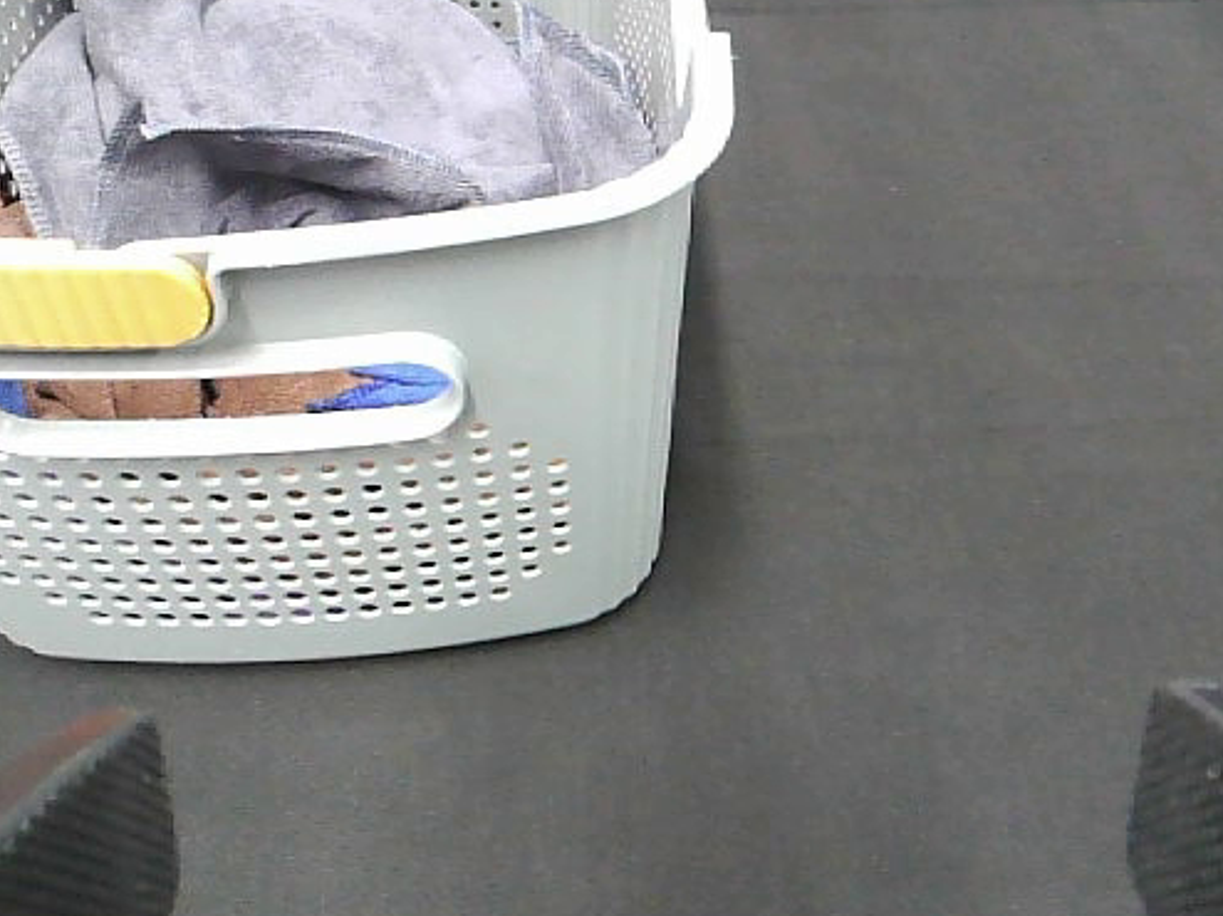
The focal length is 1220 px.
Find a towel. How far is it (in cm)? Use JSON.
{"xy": [283, 85], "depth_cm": 51.2}
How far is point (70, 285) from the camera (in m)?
0.257
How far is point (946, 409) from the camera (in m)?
0.494
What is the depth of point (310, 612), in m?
0.380
